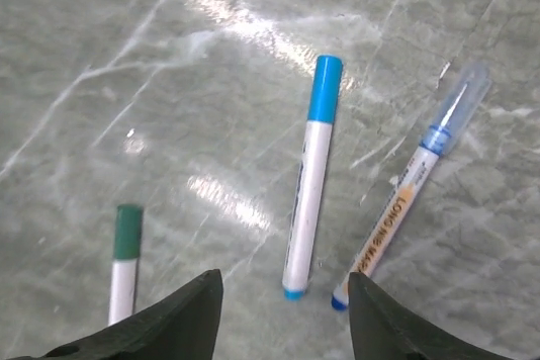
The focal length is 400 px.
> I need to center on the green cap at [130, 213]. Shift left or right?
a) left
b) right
a) left
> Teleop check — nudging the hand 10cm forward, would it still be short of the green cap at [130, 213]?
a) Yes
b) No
b) No
